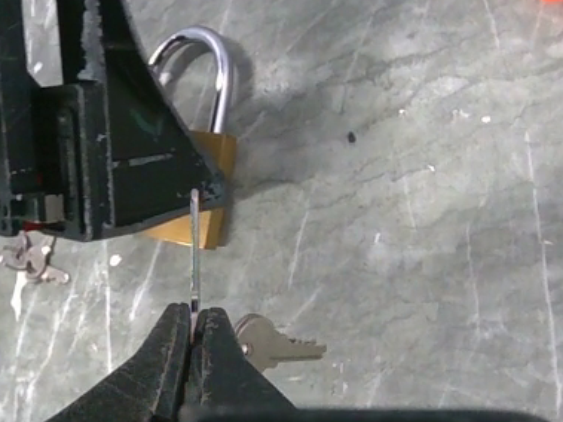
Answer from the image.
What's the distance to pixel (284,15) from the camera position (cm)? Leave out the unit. 28.3
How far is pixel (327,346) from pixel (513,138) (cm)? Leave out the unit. 10.0
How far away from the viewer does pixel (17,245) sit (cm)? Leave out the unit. 36.9
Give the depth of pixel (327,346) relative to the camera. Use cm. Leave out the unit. 24.9
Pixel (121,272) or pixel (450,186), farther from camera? pixel (121,272)
